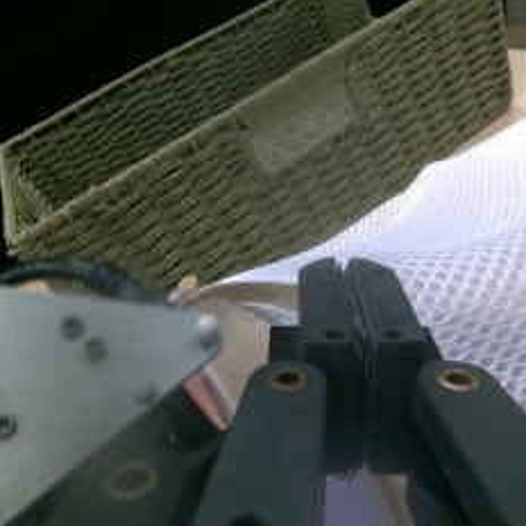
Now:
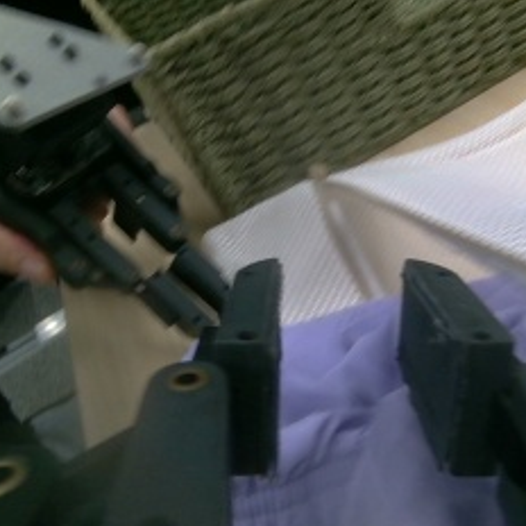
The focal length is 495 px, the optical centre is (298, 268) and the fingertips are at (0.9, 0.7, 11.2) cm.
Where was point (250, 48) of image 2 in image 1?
[121, 217]
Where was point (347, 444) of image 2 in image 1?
out of view
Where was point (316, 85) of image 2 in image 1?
[193, 236]
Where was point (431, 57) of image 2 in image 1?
[305, 196]
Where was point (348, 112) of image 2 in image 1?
[230, 254]
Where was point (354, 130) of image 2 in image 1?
[239, 269]
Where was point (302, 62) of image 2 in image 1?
[176, 219]
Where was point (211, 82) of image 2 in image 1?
[87, 251]
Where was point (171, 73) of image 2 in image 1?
[44, 249]
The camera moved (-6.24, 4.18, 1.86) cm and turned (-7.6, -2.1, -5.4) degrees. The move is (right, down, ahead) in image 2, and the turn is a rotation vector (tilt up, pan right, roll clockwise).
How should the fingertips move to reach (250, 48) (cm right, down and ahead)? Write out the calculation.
Match in image 1: (121, 217)
Lens distortion: small
Corrected for the turn = (121, 217) rotated by (7.6, 2.1, 5.4) degrees = (146, 134)
Disparity in x = 146 - 250 = -104 px
Pixels from centre = 146 - 298 = -152 px
Depth = (focal length * move right - pixels from centre * move ahead) / disparity = (495 * (-6.24) - (-152) * 1.86) / (-104) = (-3088.8 - (-282.72)) / (-104) = -2806.08 / (-104) = 27.0 cm
Right of the camera = (x - centre x) * depth / focal length = (250 - 298) * 27.0 / 495 = -2.6 cm
Down from the camera = (y - centre y) * depth / focal length = (48 - 268) * 27.0 / 495 = -12.0 cm
Offset = (right, down, depth) - fingertips = (-2.6, -12.0, 27.0) - (0.9, 0.7, 11.2) = (-3.5, -12.7, 15.8) cm
Would closing now pinch that exact spot? no
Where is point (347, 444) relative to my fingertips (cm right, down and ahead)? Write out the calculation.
Match in image 1: out of view, so can't triangulate
Estimated depth: about 15.7 cm
Right of the camera = (x - centre x) * depth / focal length = (347 - 298) * 15.7 / 495 = 1.6 cm
Down from the camera = (y - centre y) * depth / focal length = (444 - 268) * 15.7 / 495 = 5.6 cm
Offset = (right, down, depth) - fingertips = (1.6, 5.6, 15.7) - (0.9, 0.7, 11.2) = (0.7, 4.9, 4.5) cm
Would closing now pinch that exact spot? no
